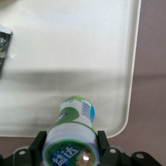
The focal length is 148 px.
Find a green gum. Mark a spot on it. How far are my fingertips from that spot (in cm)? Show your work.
Where the fingertips would meet: pixel (73, 136), depth ≈ 15.5 cm
Green gum: pixel (71, 146), depth ≈ 12.9 cm
Forward = object depth − fingertip depth = 12.9 − 15.5 = -2.6 cm
Right of the fingertips ≈ 0.0 cm
Down from the fingertips ≈ 0.0 cm
Distance = √(forward² + right² + down²) = √((-2.6)² + 0.0² + 0.0²) = 2.6 cm
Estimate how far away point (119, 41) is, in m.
0.20
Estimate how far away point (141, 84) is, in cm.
22.2
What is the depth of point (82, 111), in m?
0.18
